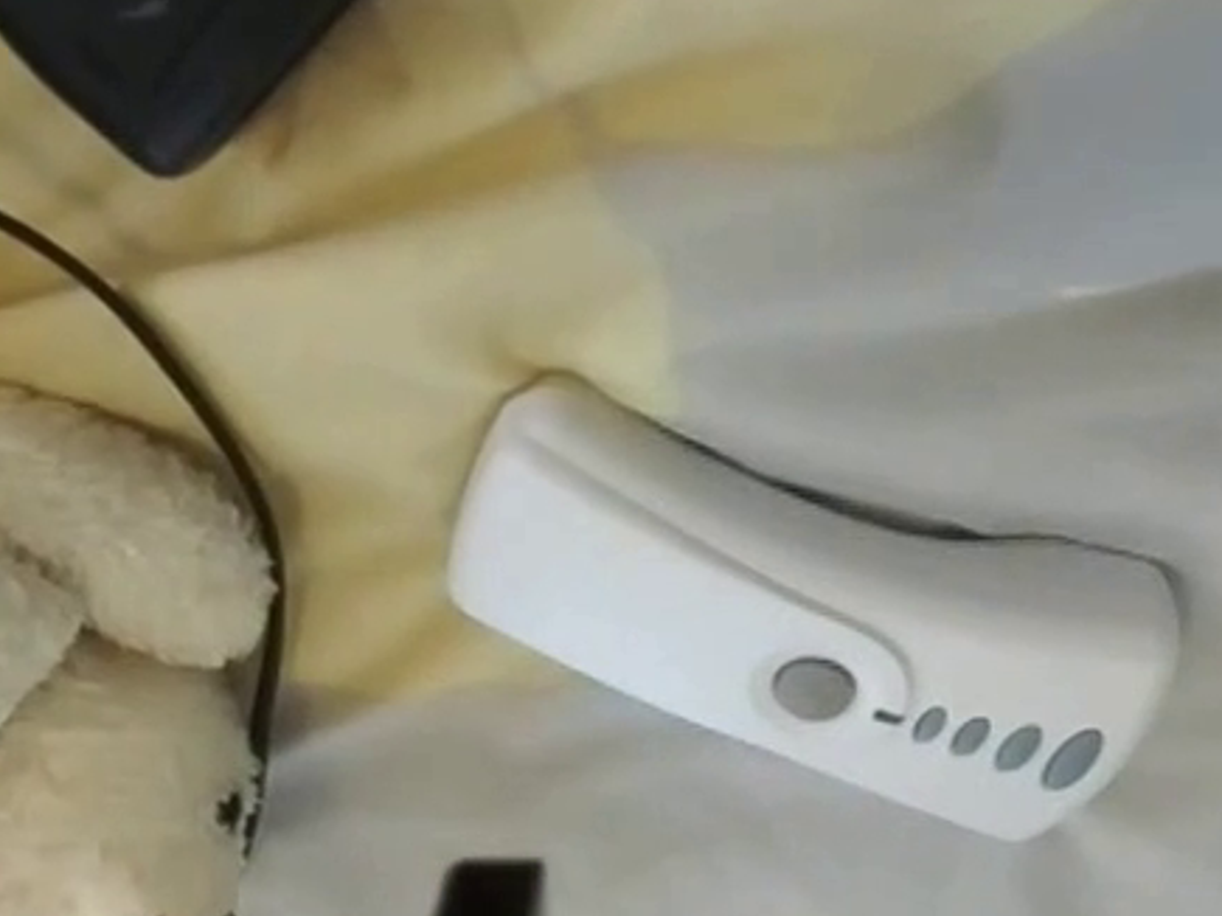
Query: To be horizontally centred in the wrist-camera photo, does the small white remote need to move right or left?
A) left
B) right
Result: A) left
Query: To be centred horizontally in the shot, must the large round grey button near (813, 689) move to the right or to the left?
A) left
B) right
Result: A) left
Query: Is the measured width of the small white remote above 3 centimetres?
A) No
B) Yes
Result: B) Yes
